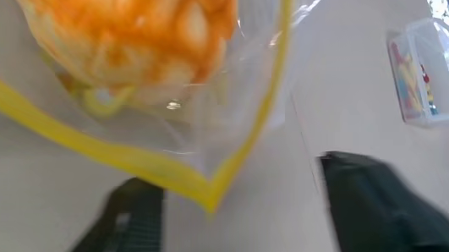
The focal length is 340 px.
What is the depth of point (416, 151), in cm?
31.0
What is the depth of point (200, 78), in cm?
11.2
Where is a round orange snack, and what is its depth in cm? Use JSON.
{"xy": [126, 13], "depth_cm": 9.0}
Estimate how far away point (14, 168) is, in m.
0.097
